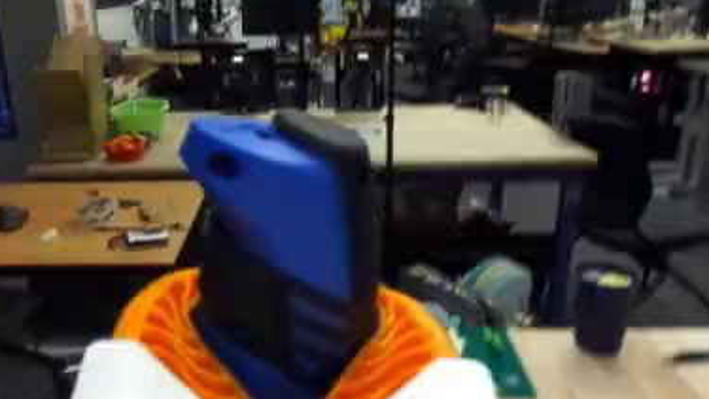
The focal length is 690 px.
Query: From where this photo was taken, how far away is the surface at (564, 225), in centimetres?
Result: 236.6 cm
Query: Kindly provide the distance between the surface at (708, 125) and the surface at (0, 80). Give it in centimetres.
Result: 361.4 cm
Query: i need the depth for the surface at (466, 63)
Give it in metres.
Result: 5.258 m
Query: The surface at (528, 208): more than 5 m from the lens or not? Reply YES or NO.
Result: NO
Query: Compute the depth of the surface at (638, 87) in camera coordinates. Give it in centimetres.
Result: 455.7 cm
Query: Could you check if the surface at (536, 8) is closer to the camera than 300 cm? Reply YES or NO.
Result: NO
